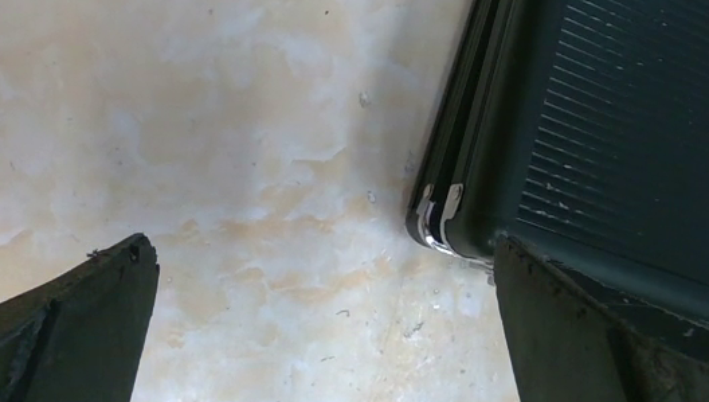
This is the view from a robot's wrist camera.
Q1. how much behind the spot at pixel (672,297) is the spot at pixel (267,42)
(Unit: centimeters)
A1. Approx. 3.7 cm

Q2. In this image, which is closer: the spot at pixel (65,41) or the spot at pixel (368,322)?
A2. The spot at pixel (65,41)

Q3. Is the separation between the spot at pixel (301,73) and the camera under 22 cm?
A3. No

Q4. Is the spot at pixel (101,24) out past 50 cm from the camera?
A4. No

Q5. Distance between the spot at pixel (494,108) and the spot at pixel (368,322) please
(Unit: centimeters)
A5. Approx. 12.4 cm

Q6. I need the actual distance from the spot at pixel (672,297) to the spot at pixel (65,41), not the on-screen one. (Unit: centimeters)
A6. Approx. 27.3 cm

